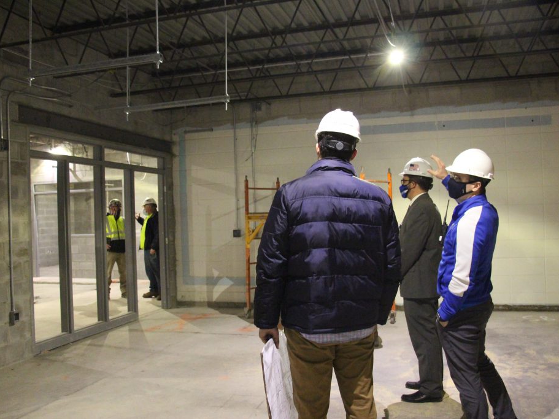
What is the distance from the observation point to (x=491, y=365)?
267 cm

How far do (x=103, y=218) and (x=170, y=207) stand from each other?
5.91ft

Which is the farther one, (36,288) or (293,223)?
(36,288)

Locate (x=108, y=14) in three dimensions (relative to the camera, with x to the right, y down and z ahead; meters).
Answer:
(-2.04, -2.33, 5.38)

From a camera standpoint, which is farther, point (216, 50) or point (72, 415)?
point (216, 50)

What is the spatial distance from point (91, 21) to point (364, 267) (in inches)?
203

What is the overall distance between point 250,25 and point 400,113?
262cm

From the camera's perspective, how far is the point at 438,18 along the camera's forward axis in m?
5.88

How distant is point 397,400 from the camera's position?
3429 millimetres

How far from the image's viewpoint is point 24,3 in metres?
4.83

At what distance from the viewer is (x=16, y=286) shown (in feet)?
15.3

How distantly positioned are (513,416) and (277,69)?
5.93 m

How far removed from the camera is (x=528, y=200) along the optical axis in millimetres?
6450

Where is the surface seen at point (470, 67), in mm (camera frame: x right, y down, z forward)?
(2856, -2121, 6701)

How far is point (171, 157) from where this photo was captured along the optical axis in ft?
25.2

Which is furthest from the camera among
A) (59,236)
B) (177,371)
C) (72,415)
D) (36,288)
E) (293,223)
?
(36,288)

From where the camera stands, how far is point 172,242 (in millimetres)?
7623

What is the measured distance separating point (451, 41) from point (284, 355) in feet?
18.1

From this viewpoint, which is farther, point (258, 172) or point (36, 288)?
point (36, 288)

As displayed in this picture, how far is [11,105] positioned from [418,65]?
5406mm

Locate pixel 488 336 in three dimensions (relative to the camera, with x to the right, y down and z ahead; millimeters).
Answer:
(2413, 1469, 5177)

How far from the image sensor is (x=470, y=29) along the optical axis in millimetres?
6230

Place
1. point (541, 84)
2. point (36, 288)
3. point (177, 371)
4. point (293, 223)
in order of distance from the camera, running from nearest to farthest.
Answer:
point (293, 223) < point (177, 371) < point (541, 84) < point (36, 288)
